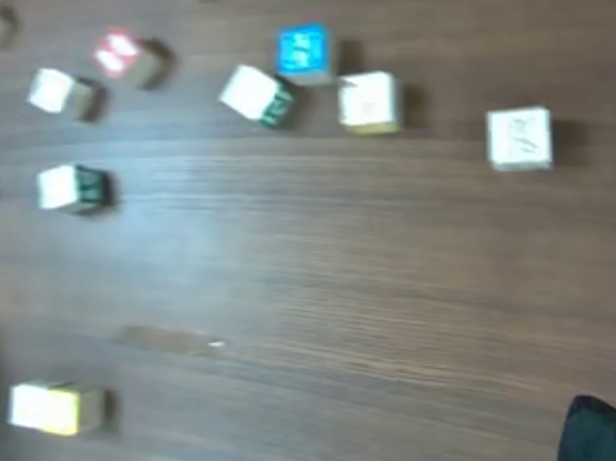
How wide is the white cube at (517, 126) from the gripper's point of view?
Around 3cm

How wide is the yellow-marked cube at (60, 410) from the gripper's point of view?
Around 3cm

What's the span of the yellow-marked cube at (60, 410) along its longest direction?
Around 7cm

How far from the camera would you say the yellow-marked cube at (60, 410) is?
Around 44cm

Depth of the white cube at (517, 126) from the viewer?
Around 34cm

